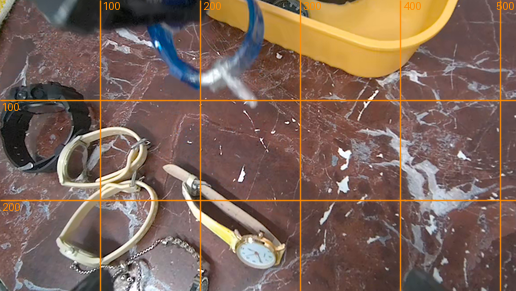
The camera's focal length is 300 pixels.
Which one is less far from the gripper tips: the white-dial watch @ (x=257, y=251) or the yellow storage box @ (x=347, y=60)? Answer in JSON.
{"value": "white-dial watch"}
